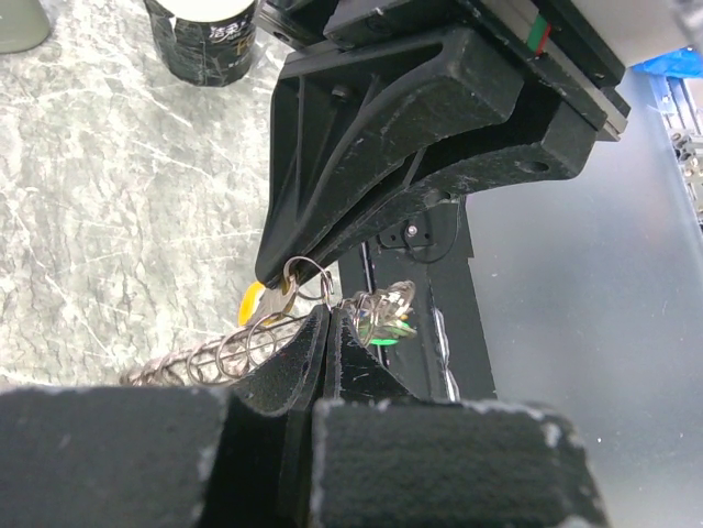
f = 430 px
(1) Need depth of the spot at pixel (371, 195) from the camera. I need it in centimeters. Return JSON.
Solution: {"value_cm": 13.8}
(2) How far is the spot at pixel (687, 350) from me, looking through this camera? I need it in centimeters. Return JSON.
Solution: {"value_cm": 54.1}
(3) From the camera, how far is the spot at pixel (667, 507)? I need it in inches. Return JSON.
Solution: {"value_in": 18.7}
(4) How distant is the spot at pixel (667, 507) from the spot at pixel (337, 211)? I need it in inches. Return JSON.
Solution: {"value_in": 22.4}
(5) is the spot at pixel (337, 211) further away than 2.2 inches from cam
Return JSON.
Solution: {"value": true}
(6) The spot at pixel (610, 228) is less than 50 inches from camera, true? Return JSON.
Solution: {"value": true}
